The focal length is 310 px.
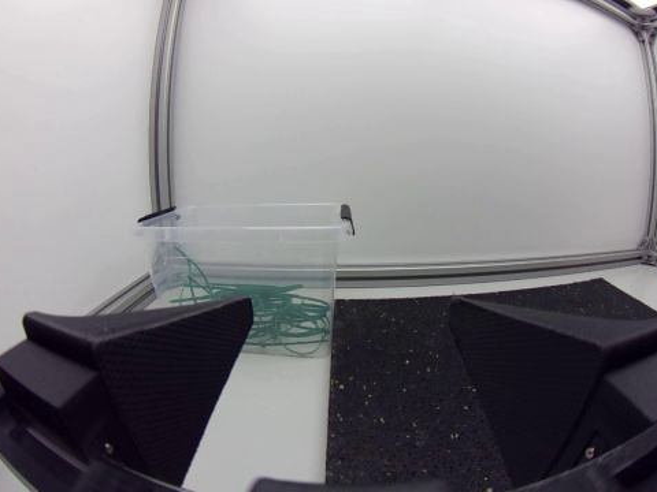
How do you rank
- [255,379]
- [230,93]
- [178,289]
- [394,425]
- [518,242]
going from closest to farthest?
[394,425] → [255,379] → [178,289] → [230,93] → [518,242]

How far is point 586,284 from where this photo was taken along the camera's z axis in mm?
486

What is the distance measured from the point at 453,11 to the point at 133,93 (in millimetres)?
689

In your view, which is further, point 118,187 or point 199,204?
point 199,204

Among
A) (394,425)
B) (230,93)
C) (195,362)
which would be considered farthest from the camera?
(230,93)

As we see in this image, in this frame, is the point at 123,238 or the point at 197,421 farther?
the point at 123,238

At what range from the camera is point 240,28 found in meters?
0.524

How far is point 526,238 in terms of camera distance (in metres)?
0.619

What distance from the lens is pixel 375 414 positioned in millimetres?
268

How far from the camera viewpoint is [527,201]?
59.7 cm

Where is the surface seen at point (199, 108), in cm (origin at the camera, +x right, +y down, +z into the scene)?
(-28.2, -28.7, 57.6)

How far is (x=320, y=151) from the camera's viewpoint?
1.942 feet

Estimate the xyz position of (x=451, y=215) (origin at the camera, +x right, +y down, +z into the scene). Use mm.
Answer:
(257, -63, 615)

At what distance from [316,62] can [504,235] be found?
55.4 centimetres

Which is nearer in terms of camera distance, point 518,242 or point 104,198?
point 104,198

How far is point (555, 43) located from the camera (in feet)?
1.582

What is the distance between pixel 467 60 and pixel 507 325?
2.161 ft

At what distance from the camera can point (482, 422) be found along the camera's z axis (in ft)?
0.768

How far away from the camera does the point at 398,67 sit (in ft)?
1.763

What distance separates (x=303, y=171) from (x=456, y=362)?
0.447m

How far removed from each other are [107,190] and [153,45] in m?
0.333

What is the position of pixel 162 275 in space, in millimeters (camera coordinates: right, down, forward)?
(-212, 40, 355)

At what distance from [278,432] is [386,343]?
189 mm
